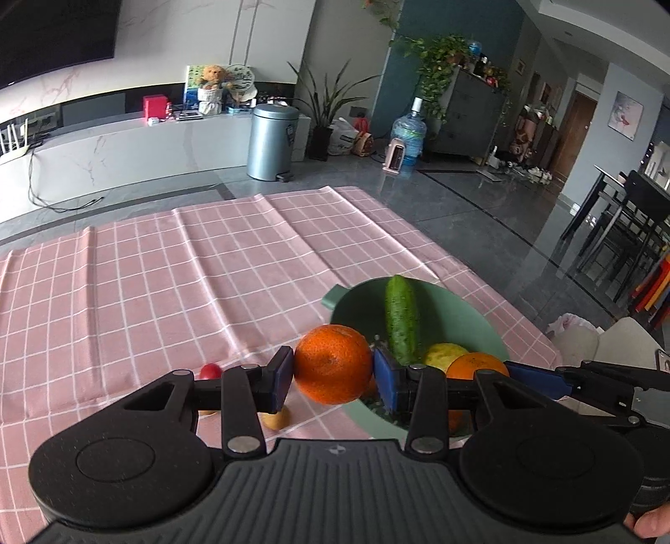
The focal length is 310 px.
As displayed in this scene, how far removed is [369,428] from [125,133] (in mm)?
1642

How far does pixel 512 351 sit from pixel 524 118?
17.044 ft

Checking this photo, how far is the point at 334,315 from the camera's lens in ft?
0.95

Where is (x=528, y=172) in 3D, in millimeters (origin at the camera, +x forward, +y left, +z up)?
(4113, -3075, 1725)

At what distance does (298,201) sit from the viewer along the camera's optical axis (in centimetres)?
62.0

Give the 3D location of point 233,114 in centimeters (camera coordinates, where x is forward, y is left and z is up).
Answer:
(154.1, 59.0, 94.9)

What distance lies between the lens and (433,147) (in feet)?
8.47

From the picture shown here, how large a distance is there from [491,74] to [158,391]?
3812mm

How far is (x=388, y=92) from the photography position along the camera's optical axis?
2268 mm

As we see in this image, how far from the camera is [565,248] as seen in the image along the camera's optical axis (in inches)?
80.66

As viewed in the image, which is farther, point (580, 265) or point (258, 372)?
point (580, 265)

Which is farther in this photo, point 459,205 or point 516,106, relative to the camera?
point 516,106

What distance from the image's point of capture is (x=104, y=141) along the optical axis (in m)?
1.10

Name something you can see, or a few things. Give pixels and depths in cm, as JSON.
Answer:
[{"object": "green colander bowl", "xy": [452, 310], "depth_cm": 35.5}]

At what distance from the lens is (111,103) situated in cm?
118.9

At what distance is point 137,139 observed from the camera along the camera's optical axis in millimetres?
1224

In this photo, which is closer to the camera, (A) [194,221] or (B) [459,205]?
(A) [194,221]

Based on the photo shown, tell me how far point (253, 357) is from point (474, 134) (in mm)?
3375
